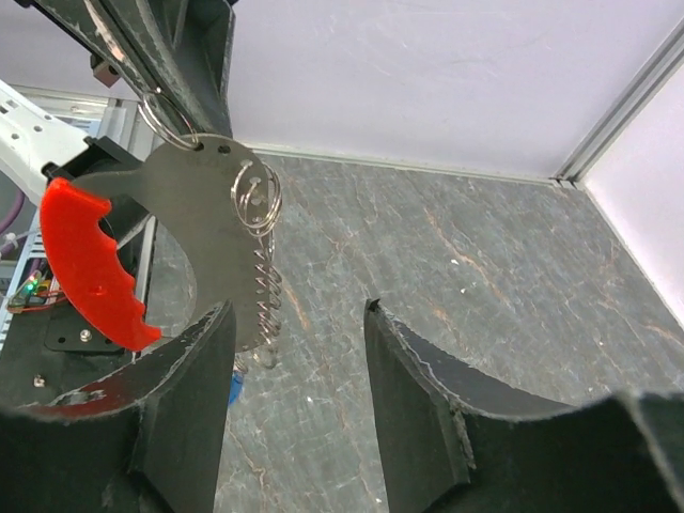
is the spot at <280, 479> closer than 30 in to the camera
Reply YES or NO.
YES
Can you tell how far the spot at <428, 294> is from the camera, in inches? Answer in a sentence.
The distance from the camera to the spot at <428, 294> is 22.6 in.
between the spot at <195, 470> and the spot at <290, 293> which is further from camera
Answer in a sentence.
Given the spot at <195, 470> and the spot at <290, 293>, the farther one from the lens is the spot at <290, 293>.
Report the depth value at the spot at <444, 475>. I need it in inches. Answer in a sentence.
The spot at <444, 475> sits 2.6 in from the camera.
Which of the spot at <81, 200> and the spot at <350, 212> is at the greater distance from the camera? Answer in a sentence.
Measured from the camera, the farther of the spot at <81, 200> and the spot at <350, 212> is the spot at <350, 212>.
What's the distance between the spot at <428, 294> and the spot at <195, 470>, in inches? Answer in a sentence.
As the crow flies, the spot at <428, 294> to the spot at <195, 470> is 19.8 in.
